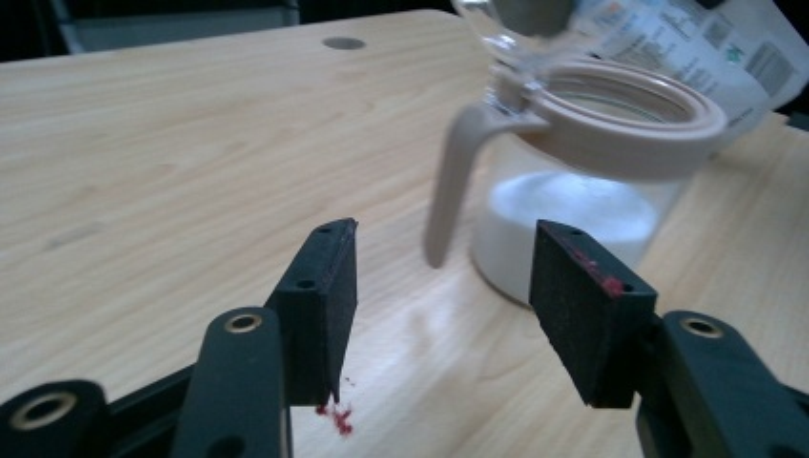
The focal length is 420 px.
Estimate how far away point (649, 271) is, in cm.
21.9
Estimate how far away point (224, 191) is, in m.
0.241
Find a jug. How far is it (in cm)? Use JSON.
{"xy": [601, 130], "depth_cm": 13.3}
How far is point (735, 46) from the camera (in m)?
0.280
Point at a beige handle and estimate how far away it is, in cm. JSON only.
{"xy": [479, 123], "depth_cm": 14.0}
